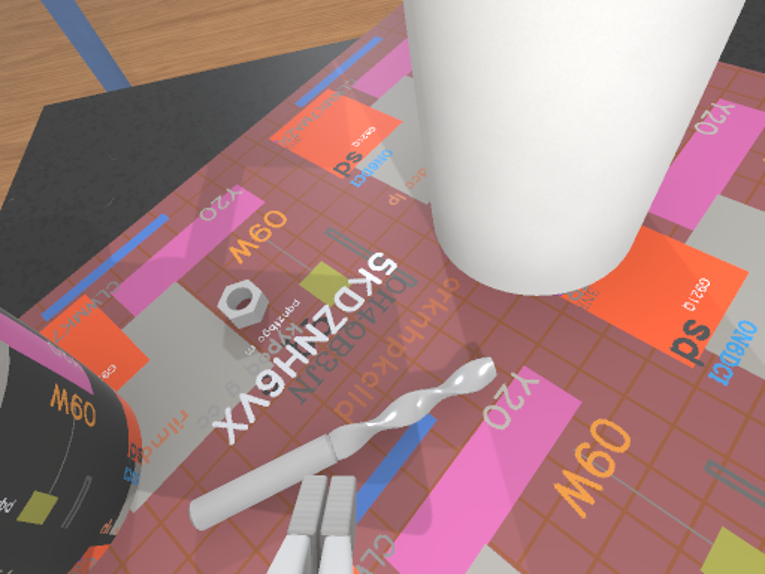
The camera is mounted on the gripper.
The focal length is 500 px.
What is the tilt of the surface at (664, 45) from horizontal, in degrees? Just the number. 90
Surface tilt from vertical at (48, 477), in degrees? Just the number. 2
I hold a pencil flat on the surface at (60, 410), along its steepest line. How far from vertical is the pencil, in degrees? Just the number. 2
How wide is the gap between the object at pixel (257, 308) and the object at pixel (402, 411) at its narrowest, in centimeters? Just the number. 5.6
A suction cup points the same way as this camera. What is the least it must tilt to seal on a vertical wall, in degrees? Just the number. 57
